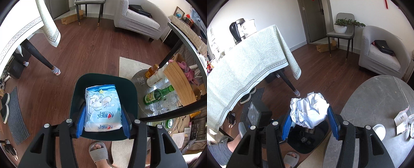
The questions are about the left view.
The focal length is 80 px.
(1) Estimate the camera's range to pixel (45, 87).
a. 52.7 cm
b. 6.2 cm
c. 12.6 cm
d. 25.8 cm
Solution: a
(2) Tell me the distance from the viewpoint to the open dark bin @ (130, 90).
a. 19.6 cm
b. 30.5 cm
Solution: b
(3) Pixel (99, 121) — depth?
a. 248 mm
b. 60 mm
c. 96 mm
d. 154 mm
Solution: c
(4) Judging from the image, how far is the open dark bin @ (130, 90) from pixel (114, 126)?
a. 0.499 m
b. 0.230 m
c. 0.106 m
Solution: b
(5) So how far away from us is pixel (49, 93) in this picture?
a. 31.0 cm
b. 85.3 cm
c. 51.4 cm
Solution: c
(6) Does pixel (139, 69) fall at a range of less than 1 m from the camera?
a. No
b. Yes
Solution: b
